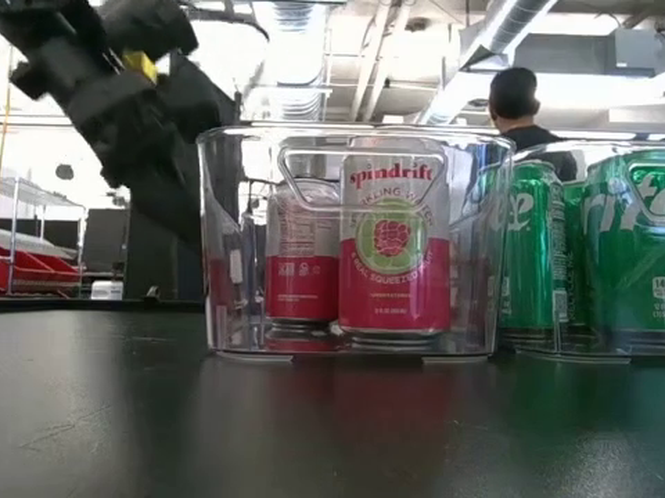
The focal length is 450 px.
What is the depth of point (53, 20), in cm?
37.2
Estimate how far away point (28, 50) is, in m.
0.39
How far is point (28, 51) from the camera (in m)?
0.39
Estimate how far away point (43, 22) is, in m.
0.37
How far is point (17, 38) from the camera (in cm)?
36.7
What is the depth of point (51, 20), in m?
0.37
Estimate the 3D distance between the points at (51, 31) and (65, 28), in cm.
1.6
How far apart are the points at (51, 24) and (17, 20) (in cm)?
2.4
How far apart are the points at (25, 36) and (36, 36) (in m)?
0.008
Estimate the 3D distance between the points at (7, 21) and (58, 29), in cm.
3.6
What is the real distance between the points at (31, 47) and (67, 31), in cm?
3.3
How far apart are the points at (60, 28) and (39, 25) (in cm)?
1.8
